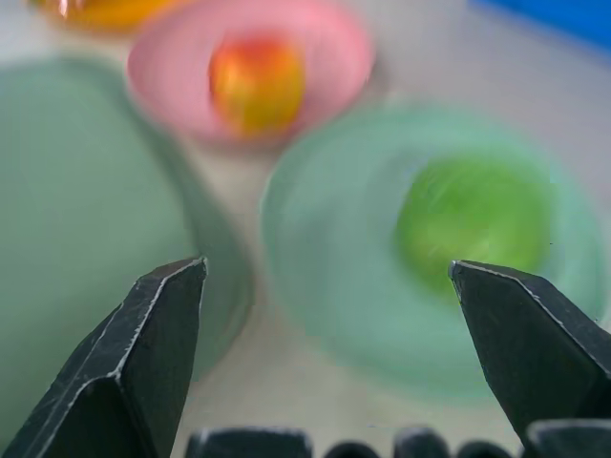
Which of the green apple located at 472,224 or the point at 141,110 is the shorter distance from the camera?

Looks like the green apple located at 472,224.

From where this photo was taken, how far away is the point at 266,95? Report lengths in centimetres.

The depth is 23.6 cm.

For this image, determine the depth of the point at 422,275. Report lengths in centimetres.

Estimated at 21.6 cm.

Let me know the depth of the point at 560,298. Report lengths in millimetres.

The point at 560,298 sits about 71 mm away.

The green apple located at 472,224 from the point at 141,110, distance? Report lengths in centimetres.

Straight line: 24.6 cm.

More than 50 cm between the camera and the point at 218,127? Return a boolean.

false

